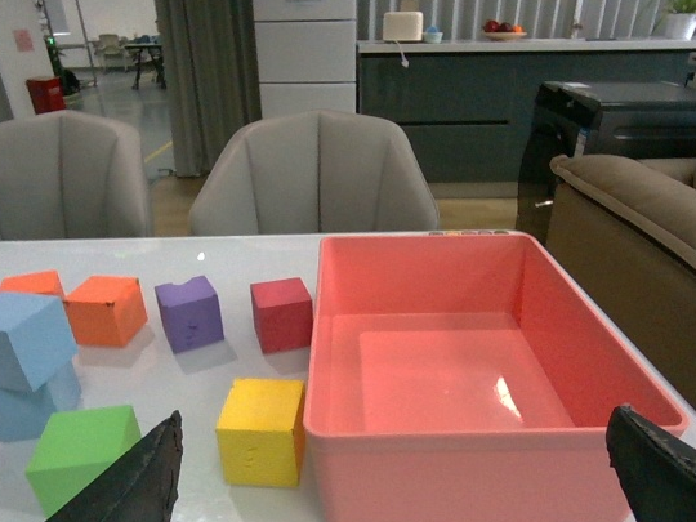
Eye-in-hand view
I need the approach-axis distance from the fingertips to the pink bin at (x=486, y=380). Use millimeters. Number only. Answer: 340
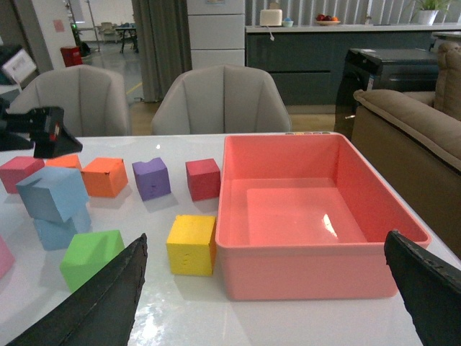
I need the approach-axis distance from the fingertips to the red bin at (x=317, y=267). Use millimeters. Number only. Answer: 160
